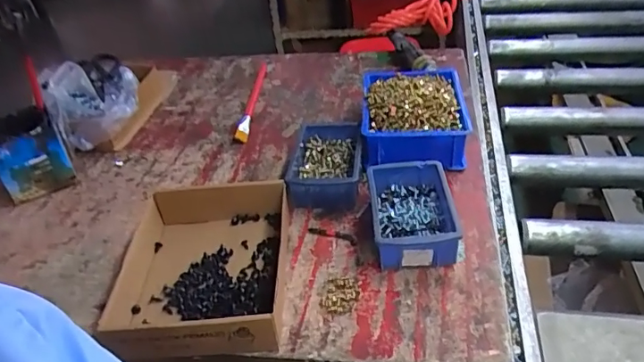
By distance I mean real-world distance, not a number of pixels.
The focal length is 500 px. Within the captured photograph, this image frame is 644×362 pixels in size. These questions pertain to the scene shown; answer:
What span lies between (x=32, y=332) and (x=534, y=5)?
145.5 centimetres

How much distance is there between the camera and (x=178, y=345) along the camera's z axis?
1.634 feet

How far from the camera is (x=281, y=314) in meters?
0.542

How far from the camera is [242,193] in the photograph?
25.35 inches

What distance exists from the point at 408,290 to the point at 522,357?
0.130 meters

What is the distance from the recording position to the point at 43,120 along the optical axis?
73.8 cm

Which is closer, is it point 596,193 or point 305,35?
point 596,193

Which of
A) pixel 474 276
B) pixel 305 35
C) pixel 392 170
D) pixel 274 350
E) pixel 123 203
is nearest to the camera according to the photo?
pixel 274 350

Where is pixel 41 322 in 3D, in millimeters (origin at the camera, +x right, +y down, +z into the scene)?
(-116, 58, 208)

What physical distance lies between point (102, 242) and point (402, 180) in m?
0.404

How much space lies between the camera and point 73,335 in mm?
214

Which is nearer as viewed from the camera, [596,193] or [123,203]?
[123,203]

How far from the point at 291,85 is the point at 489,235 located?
21.24 inches

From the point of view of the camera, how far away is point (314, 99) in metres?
0.921

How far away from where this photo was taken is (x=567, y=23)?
124.2cm

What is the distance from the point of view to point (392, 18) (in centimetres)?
106.0

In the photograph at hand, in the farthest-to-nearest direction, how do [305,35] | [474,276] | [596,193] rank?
[305,35] > [596,193] > [474,276]

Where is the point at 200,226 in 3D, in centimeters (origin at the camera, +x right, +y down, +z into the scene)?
(-16.1, 6.0, 66.9)

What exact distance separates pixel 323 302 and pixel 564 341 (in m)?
0.250

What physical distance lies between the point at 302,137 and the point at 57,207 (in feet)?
1.226

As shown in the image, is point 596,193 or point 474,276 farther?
point 596,193

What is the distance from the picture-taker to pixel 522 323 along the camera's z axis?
1.742ft

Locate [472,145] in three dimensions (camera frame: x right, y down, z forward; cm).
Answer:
(22.9, -5.3, 76.3)
